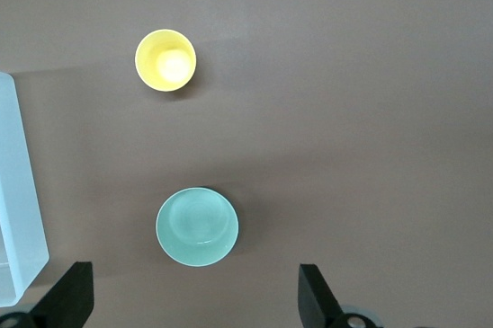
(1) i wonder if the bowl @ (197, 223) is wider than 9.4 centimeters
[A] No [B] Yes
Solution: [B] Yes
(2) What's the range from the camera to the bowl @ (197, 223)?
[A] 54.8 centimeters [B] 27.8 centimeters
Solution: [A] 54.8 centimeters
